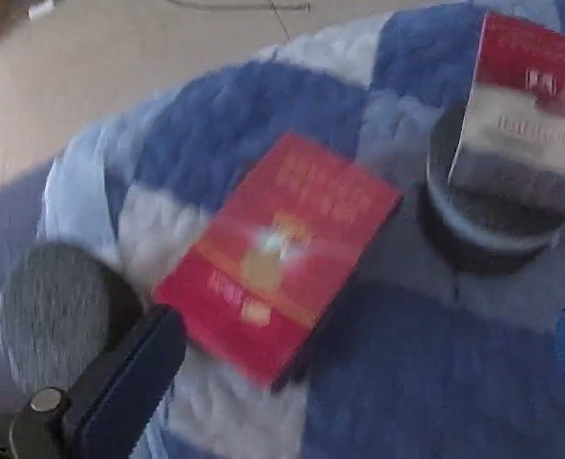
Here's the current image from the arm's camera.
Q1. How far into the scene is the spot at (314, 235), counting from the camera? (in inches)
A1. 5.7

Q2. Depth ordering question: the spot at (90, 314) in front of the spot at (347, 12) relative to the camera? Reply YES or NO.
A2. YES

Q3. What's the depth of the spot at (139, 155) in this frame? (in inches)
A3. 8.6

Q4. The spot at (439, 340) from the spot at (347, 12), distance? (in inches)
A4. 37.9

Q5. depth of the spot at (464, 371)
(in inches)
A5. 6.2

